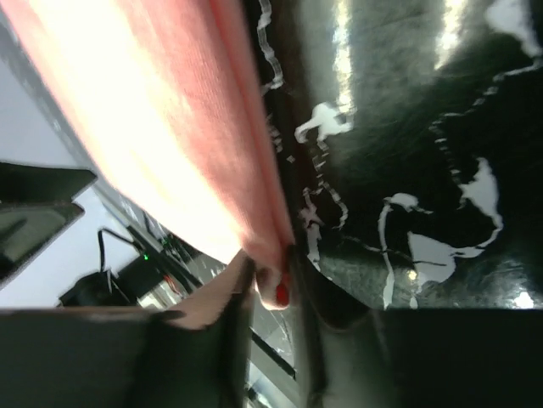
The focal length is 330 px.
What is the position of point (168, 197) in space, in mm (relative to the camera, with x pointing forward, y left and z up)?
(176, 56, 5)

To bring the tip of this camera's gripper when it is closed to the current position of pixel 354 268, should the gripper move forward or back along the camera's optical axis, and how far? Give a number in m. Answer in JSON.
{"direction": "back", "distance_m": 0.023}

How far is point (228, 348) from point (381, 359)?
1.76 inches

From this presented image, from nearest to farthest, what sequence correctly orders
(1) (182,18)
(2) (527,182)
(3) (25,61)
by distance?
1. (2) (527,182)
2. (1) (182,18)
3. (3) (25,61)

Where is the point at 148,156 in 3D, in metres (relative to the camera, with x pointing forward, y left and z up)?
(0.162, 0.062, 0.025)

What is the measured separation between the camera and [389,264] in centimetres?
10.8

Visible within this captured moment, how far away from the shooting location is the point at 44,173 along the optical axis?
289mm

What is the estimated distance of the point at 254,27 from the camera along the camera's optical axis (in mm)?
88

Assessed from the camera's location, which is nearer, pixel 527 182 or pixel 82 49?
pixel 527 182

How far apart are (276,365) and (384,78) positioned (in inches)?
14.65

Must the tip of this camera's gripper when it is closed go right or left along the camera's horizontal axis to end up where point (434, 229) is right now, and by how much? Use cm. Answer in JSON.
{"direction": "right", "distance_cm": 4.3}

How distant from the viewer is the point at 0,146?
1.941 ft

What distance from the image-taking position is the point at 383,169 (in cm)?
8.6

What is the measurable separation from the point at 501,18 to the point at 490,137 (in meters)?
0.020

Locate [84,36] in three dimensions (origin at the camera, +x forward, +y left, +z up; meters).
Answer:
(0.138, 0.080, 0.072)

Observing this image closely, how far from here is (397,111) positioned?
0.073 metres

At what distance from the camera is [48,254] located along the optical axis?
29.04 inches

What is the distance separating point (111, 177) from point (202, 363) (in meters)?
0.213

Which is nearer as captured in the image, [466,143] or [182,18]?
[466,143]

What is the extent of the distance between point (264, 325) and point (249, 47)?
0.257 m

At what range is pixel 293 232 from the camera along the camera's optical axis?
144 mm

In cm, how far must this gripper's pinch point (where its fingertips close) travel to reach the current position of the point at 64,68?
14.9

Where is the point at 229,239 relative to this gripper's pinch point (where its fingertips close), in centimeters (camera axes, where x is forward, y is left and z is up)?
(0.1, 1.9, 0.5)

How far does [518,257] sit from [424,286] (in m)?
0.034

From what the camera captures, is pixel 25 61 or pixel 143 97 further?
pixel 25 61

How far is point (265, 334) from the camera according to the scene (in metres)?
0.321

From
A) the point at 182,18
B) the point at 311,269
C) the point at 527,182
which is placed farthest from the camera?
the point at 311,269
